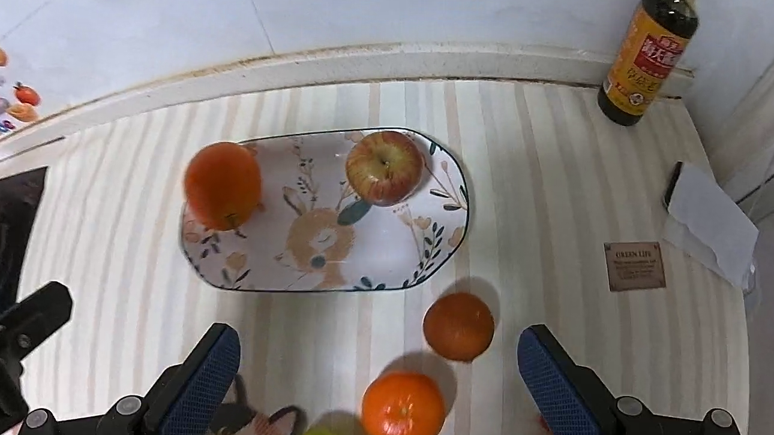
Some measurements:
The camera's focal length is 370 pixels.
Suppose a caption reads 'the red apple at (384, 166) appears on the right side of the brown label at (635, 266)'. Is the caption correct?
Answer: No.
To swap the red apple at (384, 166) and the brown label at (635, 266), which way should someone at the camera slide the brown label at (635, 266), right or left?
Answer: Left.
